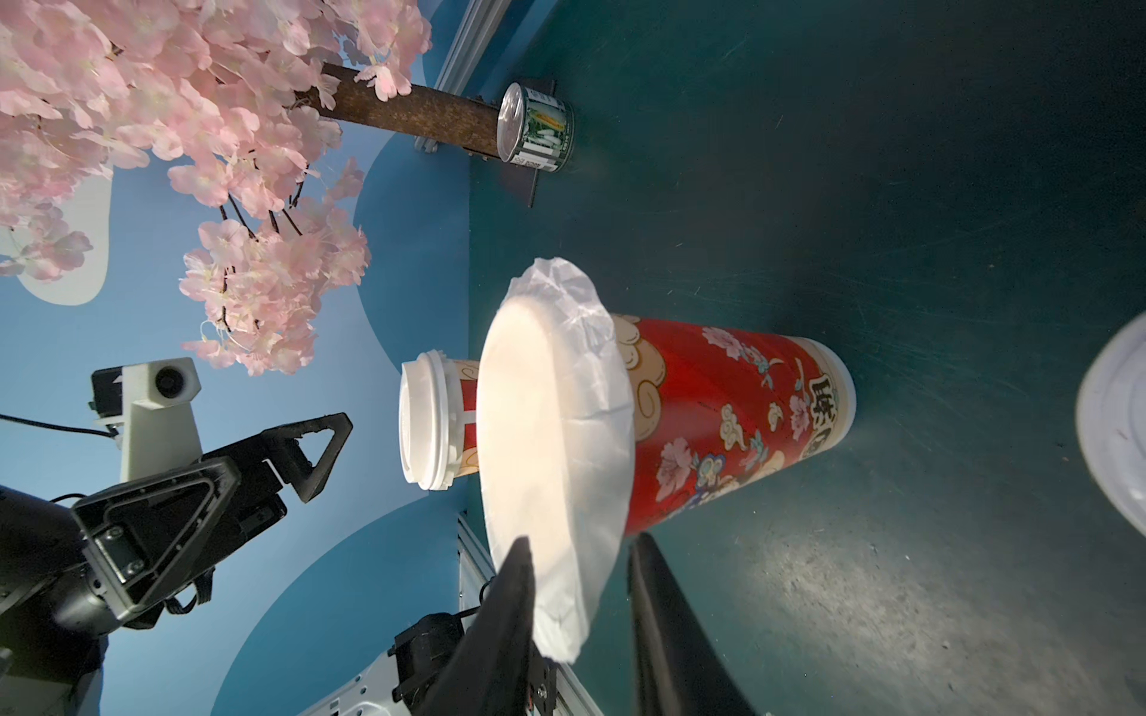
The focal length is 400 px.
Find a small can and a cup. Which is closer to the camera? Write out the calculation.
Small can: pixel (535, 117), depth ≈ 41.9 cm
Cup: pixel (439, 381), depth ≈ 26.4 cm
Depths: 26.4 < 41.9
Answer: cup
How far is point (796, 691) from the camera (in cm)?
22.7
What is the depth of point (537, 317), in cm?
12.3
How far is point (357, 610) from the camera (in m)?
0.736
